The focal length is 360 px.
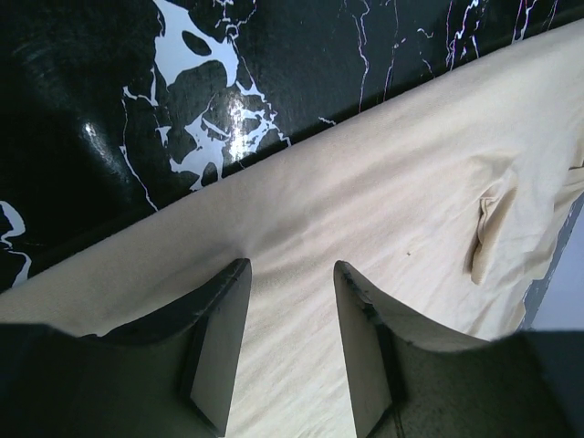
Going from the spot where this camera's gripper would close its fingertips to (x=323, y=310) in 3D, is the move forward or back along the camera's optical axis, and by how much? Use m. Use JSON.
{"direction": "forward", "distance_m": 0.054}

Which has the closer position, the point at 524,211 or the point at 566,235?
the point at 524,211

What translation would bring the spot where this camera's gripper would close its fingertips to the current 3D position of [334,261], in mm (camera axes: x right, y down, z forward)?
(24, 2, 43)

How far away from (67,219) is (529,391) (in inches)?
4.51

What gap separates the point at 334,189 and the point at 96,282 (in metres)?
0.105

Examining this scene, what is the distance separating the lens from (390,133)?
17.8 cm

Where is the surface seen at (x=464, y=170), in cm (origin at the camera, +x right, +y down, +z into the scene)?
(11.6, -3.5, 24.0)

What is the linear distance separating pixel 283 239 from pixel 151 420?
4.16 inches

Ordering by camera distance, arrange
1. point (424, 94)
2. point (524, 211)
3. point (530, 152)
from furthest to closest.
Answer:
point (524, 211)
point (530, 152)
point (424, 94)

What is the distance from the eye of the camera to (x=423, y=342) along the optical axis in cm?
6.5

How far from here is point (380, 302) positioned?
3.81 inches

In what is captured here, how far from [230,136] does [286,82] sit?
1.18 inches

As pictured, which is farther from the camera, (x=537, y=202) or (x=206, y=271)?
(x=537, y=202)

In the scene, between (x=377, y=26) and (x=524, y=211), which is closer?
(x=377, y=26)

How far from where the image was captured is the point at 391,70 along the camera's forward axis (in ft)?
0.540

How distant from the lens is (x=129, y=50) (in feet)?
0.320

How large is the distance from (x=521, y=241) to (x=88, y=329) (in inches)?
16.38

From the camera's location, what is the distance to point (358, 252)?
204mm

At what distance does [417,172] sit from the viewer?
8.14 inches

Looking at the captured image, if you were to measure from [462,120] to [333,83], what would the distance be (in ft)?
0.358

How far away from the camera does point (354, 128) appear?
0.162 m

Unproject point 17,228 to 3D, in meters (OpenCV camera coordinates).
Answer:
(-0.076, 0.002, 0.097)

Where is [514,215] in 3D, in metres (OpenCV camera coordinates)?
(0.212, -0.006, 0.339)

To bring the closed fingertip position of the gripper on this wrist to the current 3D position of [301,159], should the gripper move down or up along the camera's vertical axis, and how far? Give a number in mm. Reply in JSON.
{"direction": "up", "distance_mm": 46}

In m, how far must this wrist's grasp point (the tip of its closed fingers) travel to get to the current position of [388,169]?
0.080

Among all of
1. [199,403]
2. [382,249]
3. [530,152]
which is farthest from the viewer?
[530,152]

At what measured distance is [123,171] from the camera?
4.27 inches
